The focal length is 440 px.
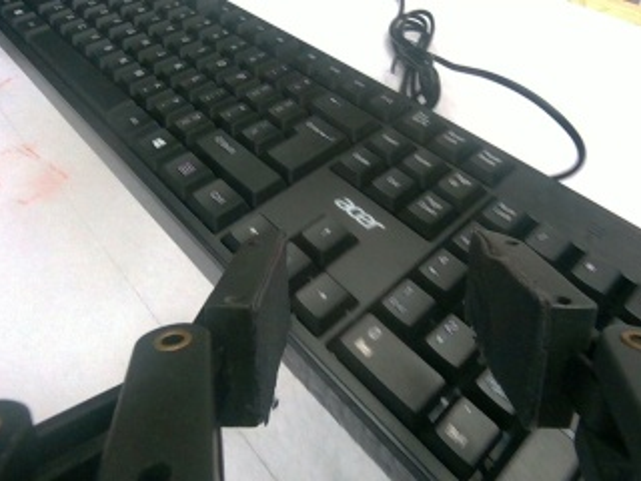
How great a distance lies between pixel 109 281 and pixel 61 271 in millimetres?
21

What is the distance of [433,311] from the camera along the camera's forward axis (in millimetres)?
143

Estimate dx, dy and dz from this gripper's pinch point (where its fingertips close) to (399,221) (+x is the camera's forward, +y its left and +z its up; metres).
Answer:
(0.059, -0.017, 0.014)

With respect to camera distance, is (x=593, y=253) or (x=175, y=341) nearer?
(x=175, y=341)

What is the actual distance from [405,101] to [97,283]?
0.529ft

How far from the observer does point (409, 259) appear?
15.9cm

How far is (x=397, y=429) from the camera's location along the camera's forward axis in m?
0.123

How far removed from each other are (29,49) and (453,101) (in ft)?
0.849

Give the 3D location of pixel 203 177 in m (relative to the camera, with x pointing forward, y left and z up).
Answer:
(0.185, 0.049, 0.027)

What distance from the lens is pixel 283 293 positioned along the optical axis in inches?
3.71

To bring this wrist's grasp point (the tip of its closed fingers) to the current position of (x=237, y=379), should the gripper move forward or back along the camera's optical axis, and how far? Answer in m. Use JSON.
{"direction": "back", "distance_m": 0.038}

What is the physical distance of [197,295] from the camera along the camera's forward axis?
17.0cm

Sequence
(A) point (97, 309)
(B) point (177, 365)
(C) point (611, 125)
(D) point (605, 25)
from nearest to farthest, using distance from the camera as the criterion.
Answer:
(B) point (177, 365), (A) point (97, 309), (C) point (611, 125), (D) point (605, 25)

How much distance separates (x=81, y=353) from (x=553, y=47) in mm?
337

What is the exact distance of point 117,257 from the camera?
18.4 cm

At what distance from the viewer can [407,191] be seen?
0.176m

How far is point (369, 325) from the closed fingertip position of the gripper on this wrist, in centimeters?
3.5

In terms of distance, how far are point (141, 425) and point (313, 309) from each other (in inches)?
3.66

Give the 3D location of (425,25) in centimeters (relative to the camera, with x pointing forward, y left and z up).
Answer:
(29.9, -7.3, 15.0)

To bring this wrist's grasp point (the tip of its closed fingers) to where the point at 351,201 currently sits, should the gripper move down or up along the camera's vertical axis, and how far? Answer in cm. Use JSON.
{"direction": "up", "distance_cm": 2.2}

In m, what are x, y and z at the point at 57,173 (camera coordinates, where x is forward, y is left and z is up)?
(0.218, 0.129, 0.033)

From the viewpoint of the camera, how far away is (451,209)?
0.552ft

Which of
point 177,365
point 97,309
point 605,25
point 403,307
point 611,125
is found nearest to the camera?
point 177,365

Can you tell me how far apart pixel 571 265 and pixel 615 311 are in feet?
0.071

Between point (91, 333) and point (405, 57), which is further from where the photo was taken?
point (405, 57)

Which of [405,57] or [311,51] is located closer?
[311,51]

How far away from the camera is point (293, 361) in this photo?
0.148 m
